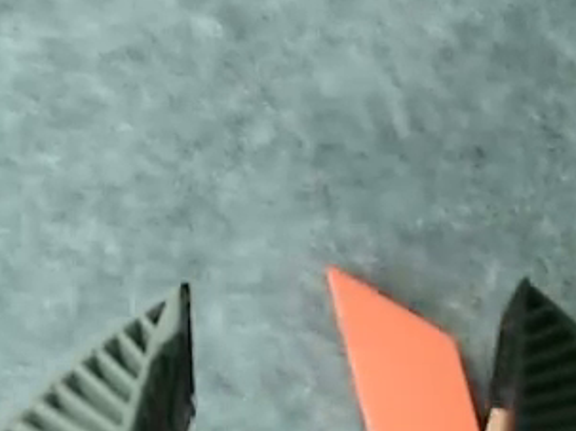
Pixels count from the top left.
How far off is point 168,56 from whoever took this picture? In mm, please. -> 215mm
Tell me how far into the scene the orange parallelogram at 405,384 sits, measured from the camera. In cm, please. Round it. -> 20cm
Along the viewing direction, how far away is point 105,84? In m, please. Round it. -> 0.22m
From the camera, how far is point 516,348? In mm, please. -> 113mm
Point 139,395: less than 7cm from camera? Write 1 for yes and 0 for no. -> 0
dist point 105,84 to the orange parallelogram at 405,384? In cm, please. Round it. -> 10cm
